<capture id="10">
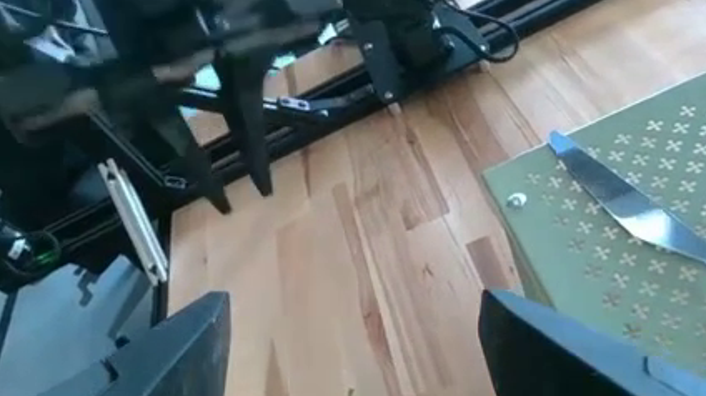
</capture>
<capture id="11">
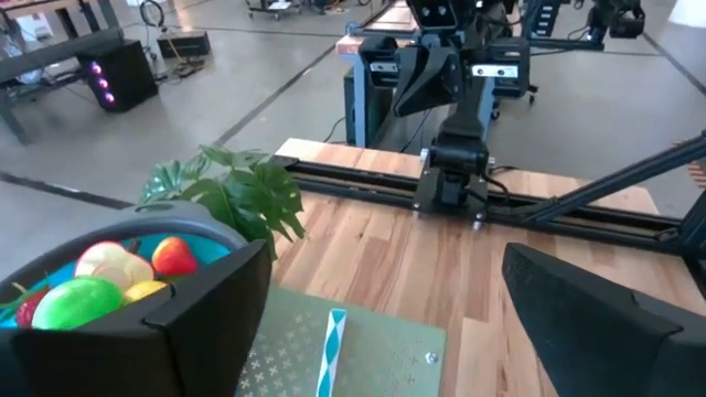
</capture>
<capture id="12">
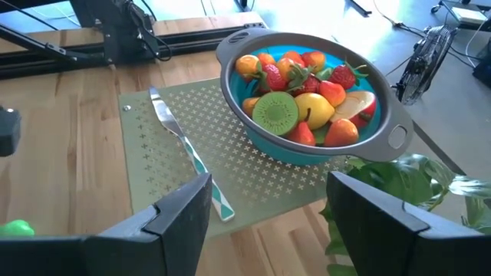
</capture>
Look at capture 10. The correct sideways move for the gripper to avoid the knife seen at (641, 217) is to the left.
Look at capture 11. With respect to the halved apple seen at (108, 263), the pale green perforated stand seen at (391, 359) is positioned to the right in the frame.
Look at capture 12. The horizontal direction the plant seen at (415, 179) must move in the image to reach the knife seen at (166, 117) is left.
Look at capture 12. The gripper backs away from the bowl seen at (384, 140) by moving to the left.
